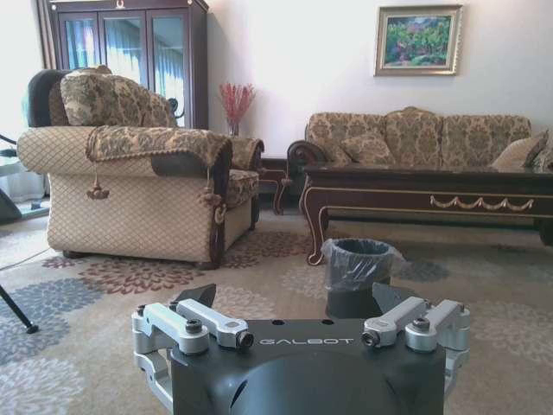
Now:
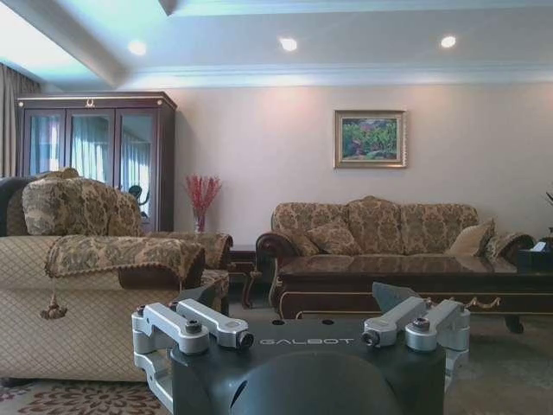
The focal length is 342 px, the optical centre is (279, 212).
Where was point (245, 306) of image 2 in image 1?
[276, 212]
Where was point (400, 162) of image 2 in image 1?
[449, 68]
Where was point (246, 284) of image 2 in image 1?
[277, 191]
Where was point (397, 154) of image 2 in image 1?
[446, 59]
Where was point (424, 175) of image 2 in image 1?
[475, 83]
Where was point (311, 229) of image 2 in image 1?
[345, 140]
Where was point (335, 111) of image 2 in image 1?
[380, 9]
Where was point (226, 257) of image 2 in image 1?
[257, 160]
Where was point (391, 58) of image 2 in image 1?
out of view
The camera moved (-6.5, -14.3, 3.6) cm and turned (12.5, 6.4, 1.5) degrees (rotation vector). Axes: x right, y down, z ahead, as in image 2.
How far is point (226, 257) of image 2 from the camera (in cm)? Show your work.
In image 1: (257, 160)
Lens distortion: small
With the camera's turn undone = (257, 160) rotated by (-12.5, -6.4, -1.5) degrees = (218, 236)
Shift in y = 236 - 257 = -21 px
Pixels from centre = 236 - 212 = 24 px
Depth = (focal length · move down - pixels from centre · move ahead) / shift = (342 · (-14.3) - 24 · 3.6) / (-21) = (-4890.6 - 86.4) / (-21) = -4977 / (-21) = 237.0 cm
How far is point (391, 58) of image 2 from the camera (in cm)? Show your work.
In image 1: out of view, so can't triangulate
Estimated depth ≈ 368.2 cm
